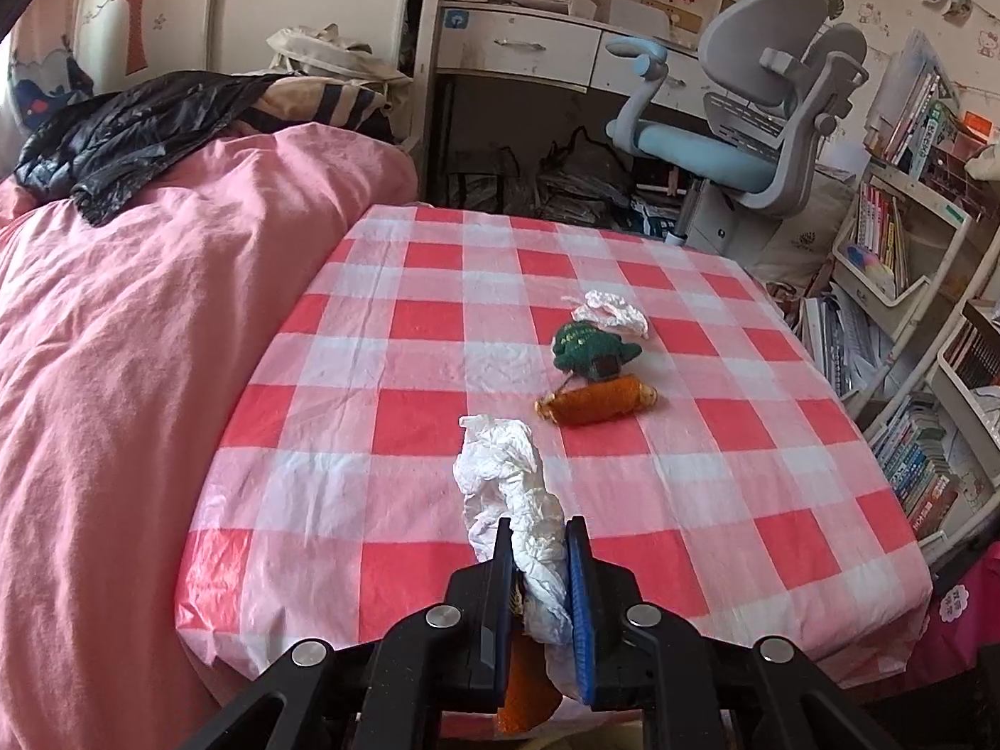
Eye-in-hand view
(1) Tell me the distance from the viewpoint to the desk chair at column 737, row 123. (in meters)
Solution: 0.623 meters.
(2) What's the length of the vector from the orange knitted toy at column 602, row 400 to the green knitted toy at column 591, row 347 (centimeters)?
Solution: 3.9 centimeters.
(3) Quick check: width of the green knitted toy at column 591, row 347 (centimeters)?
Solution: 5.4 centimeters.
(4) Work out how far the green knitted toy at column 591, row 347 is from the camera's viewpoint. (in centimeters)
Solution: 28.8 centimeters.
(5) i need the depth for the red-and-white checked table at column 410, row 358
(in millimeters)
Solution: 290 millimeters.
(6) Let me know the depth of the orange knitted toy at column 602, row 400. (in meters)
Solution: 0.276 meters.
